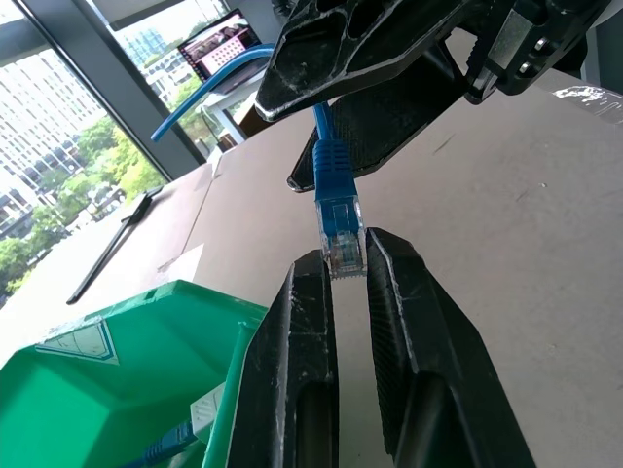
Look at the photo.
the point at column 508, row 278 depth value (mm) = 191
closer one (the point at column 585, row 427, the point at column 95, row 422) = point at column 585, row 427
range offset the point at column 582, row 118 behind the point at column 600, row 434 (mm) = 120
